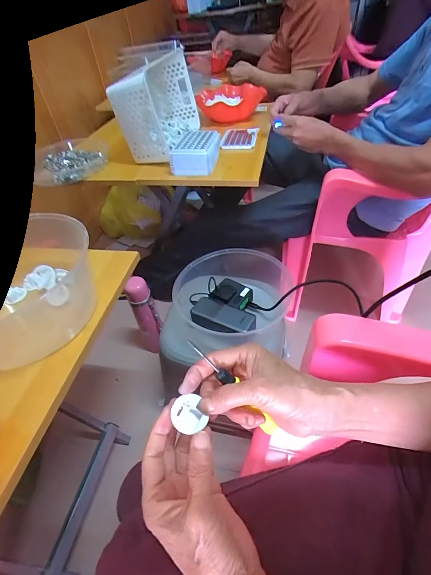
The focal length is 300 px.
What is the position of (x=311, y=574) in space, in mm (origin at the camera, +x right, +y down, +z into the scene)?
(82, 246, 258)

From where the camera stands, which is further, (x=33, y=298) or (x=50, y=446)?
(x=50, y=446)

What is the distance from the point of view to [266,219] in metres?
0.789

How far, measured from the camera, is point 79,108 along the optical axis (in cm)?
125.9

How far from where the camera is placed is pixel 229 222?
0.809 m

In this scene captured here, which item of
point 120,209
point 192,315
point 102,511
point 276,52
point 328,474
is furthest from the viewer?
point 120,209

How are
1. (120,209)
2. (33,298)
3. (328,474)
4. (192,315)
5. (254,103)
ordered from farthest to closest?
(120,209)
(254,103)
(192,315)
(33,298)
(328,474)

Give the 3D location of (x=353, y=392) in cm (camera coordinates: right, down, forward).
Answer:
(11.8, 8.9, 25.6)

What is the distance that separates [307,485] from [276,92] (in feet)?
4.350

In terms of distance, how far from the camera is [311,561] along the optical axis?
0.863ft

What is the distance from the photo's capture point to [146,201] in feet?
4.359

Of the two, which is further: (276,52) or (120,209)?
(120,209)

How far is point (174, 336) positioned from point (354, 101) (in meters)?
0.860

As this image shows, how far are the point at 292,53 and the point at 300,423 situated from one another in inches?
50.14

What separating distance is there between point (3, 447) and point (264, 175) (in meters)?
1.036

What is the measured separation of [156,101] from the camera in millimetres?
900

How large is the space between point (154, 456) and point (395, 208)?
75.3cm

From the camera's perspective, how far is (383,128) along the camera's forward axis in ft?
2.257

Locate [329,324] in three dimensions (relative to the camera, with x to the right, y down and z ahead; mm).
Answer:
(145, 48, 383)

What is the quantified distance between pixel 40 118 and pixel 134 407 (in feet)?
3.386

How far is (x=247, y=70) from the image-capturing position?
1171mm

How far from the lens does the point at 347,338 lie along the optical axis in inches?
14.43

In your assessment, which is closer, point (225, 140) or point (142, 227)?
point (225, 140)
